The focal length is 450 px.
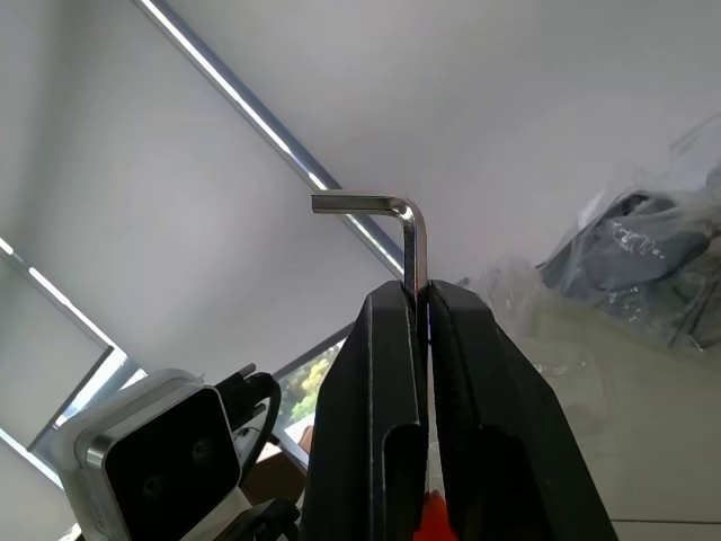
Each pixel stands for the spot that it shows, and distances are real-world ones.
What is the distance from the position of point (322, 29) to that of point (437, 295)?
83.1 cm

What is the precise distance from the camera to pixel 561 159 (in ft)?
2.513

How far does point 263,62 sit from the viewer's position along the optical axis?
0.863 metres

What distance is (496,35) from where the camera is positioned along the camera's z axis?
0.691m

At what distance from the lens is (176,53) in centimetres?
90.3

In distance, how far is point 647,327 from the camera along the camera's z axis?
39.1 centimetres

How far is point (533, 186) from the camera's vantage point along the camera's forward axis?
2.663ft

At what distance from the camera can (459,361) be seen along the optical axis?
69mm

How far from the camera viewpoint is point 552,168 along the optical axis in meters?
0.783

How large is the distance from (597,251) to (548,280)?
3.25 inches

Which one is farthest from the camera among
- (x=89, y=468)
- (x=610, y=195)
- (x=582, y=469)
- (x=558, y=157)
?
(x=558, y=157)

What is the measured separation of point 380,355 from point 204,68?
97.9 centimetres

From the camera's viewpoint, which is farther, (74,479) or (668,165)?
(668,165)

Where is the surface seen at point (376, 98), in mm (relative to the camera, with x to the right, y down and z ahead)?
(38, -313, 820)

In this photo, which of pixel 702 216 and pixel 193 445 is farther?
pixel 702 216

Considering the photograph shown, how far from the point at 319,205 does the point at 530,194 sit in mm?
795

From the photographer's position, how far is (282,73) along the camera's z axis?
2.821ft

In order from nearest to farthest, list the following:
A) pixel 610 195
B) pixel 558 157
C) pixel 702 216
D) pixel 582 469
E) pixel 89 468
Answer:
pixel 582 469, pixel 89 468, pixel 702 216, pixel 610 195, pixel 558 157

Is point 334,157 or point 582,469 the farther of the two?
point 334,157

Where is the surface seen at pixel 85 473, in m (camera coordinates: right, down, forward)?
(-0.078, 0.059, 0.128)

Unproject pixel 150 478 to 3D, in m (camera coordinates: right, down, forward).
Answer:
(-0.065, 0.066, 0.139)

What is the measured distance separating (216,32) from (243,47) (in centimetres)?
6.4
